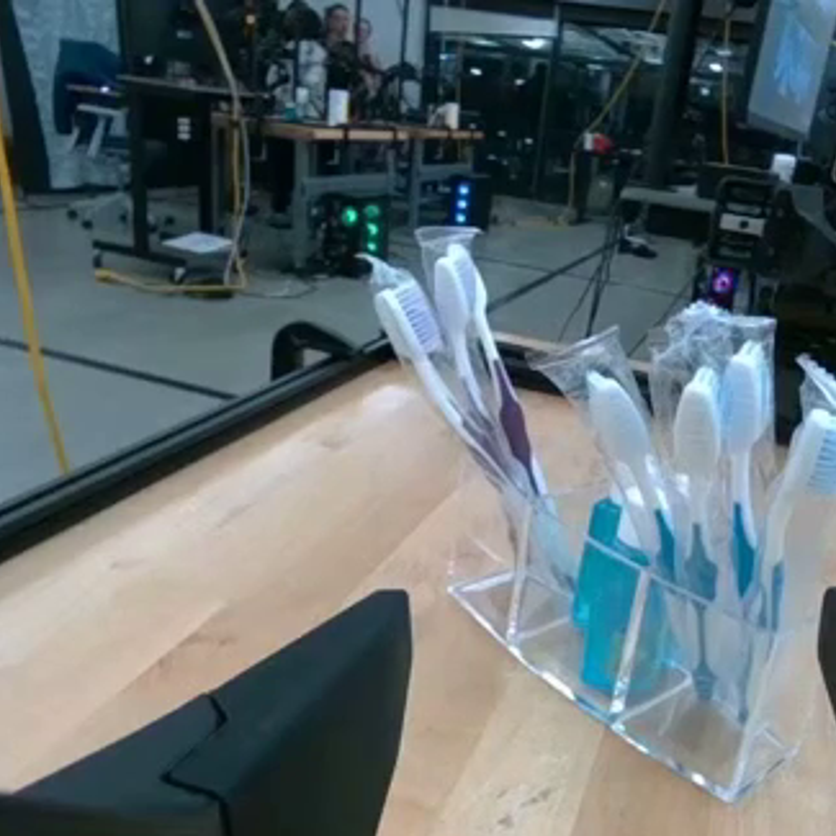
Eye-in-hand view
The toothbrush near x=747, y=415 is located eight inches from the end effector's fingertips.
